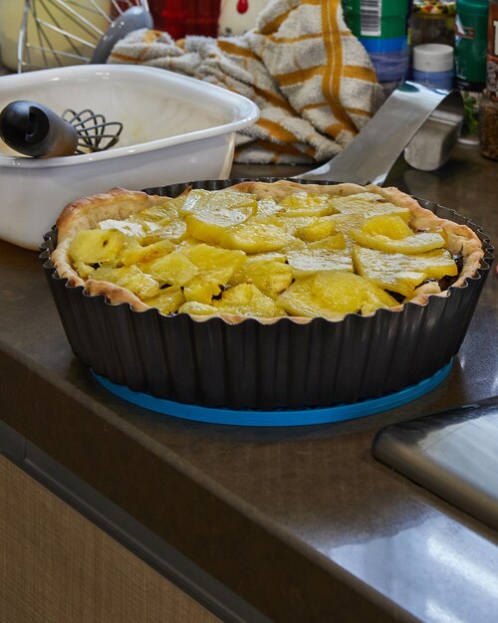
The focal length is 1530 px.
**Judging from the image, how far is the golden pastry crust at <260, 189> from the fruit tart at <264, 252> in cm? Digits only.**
9.3

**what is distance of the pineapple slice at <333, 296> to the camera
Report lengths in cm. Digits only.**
80.4

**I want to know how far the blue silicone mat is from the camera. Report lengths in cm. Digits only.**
80.4

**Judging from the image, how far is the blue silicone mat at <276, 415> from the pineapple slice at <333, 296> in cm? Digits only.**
7.0

